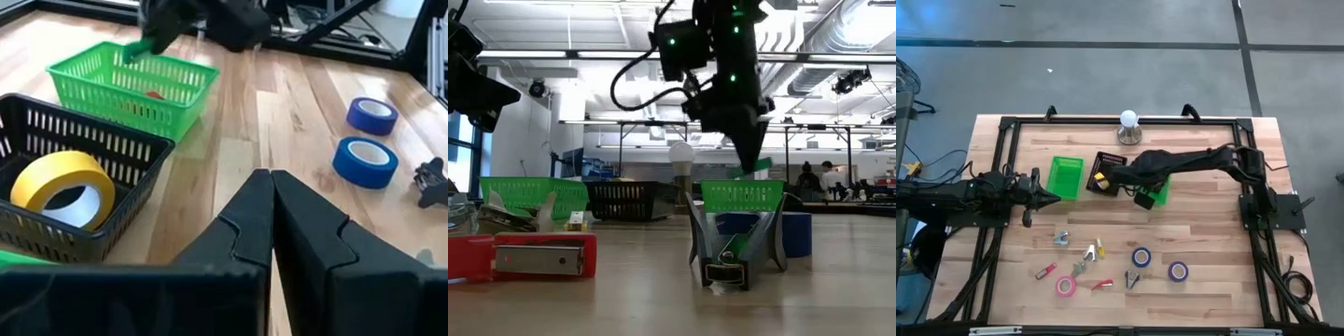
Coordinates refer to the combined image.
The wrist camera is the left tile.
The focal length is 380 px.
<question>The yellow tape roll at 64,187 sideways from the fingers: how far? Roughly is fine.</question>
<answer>left 0.12 m</answer>
